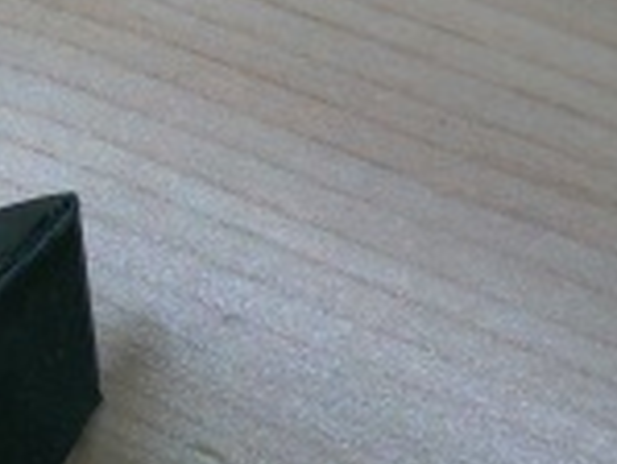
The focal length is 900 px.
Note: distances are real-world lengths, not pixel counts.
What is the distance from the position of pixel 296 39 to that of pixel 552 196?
0.04 m

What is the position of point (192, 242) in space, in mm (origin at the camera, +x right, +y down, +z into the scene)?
(-14, 1, 111)

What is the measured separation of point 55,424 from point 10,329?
12 mm

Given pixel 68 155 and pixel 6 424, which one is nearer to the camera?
pixel 6 424

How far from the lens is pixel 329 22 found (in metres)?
0.12

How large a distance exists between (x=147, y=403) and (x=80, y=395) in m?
0.01

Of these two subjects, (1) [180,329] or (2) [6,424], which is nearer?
(2) [6,424]

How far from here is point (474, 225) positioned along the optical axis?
0.353ft

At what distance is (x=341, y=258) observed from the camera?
0.355 ft

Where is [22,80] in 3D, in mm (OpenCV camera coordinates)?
(-37, -20, 123)

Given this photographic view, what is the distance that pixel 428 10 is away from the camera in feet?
0.40

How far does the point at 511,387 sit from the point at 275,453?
0.03m

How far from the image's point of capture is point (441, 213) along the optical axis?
10.9cm

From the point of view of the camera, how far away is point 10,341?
0.248 feet

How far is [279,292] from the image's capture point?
10.7 cm

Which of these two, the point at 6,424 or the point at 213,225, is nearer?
the point at 6,424

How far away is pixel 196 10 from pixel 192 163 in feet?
0.08

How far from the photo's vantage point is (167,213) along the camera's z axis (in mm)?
113

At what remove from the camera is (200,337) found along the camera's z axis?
10.6 centimetres

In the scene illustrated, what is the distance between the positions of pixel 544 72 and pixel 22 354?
0.07m

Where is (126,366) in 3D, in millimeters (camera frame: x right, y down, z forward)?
(-20, 15, 106)
